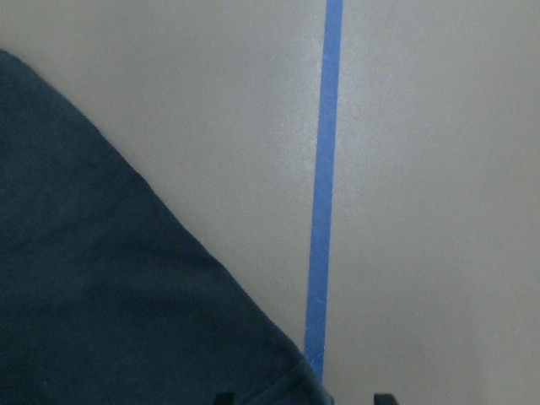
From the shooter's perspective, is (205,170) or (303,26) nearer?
(205,170)

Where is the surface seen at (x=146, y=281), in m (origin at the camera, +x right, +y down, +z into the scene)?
(-0.062, 0.040, 0.193)

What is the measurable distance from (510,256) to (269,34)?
18.5 centimetres

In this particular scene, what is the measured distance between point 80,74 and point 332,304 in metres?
0.19

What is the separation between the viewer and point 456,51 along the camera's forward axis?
0.780 feet

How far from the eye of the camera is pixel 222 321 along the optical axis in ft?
0.62

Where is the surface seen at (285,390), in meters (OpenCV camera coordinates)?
(0.007, 0.087, 0.180)

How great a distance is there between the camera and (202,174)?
21.0 cm

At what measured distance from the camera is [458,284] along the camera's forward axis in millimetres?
200

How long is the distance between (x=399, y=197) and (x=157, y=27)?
0.17 meters

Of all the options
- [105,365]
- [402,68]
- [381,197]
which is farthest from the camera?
[402,68]

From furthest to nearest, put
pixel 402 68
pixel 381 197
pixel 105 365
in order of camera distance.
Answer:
pixel 402 68 → pixel 381 197 → pixel 105 365

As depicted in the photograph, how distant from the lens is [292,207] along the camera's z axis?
8.15 inches

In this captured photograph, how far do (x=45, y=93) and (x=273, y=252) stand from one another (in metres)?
0.15

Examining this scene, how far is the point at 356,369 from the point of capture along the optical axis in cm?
18.7

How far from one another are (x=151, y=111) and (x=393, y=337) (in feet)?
0.58

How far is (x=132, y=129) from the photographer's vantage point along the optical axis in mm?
216

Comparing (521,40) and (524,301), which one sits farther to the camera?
(521,40)

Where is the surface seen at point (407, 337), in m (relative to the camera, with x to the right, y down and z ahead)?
(0.067, 0.067, 0.192)

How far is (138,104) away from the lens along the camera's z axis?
8.68 inches

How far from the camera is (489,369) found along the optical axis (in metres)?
0.19

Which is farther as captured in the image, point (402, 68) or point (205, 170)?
point (402, 68)

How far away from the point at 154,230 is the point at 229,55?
112 millimetres
